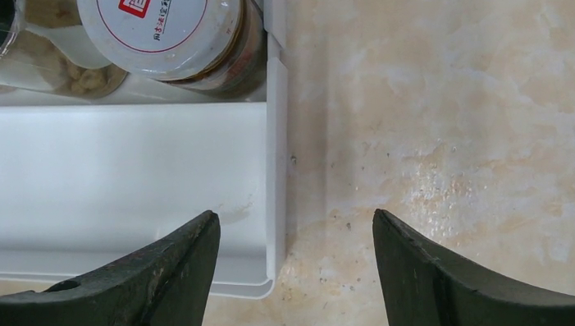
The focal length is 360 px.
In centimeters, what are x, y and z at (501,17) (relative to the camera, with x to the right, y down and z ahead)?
(13.0, -8.8, 20.8)

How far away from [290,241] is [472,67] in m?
0.160

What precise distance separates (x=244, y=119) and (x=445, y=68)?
0.131 meters

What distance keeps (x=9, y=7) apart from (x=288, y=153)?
0.501ft

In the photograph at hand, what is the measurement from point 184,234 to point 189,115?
141mm

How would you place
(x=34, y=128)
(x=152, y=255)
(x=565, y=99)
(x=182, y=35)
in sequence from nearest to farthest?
(x=152, y=255) < (x=182, y=35) < (x=565, y=99) < (x=34, y=128)

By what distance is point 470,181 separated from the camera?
21.8 cm

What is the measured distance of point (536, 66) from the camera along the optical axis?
20.7 centimetres

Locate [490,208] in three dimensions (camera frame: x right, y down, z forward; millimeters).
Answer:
(129, 29, 218)

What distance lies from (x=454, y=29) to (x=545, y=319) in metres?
0.210

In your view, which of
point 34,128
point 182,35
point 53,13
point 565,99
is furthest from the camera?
point 34,128

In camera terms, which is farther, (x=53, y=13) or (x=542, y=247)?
(x=542, y=247)

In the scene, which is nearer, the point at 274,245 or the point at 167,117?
the point at 274,245

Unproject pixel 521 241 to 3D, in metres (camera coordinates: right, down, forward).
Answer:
(0.149, 0.050, 0.216)

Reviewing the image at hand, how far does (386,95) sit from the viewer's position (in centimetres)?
22.2

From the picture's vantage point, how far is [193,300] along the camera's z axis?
11.4cm

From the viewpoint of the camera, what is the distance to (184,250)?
10.6cm

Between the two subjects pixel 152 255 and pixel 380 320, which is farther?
pixel 380 320

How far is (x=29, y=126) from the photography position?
25.7 cm

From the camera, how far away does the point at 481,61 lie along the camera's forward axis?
21.2 cm

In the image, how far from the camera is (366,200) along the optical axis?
0.229 m

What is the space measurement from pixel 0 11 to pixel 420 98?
0.696ft

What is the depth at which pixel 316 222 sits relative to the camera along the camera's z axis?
0.235m
